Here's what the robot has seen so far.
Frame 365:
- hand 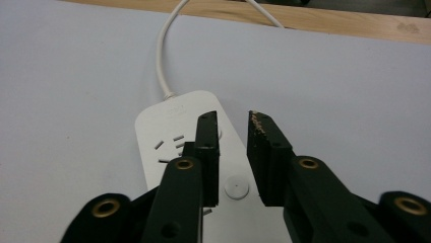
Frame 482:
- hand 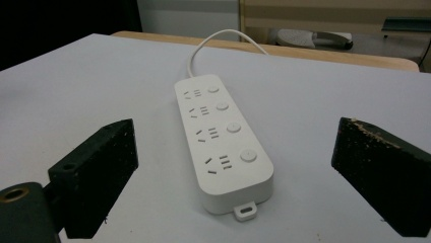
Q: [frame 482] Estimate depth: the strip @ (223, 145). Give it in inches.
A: 8.5 in
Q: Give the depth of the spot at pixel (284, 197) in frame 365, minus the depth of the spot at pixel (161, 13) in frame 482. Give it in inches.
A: -57.0 in
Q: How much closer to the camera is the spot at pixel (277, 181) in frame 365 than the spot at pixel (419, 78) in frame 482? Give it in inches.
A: 10.0 in
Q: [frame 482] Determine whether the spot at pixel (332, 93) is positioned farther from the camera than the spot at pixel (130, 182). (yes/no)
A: Yes
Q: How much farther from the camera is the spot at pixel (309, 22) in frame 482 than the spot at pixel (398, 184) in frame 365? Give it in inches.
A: 42.5 in
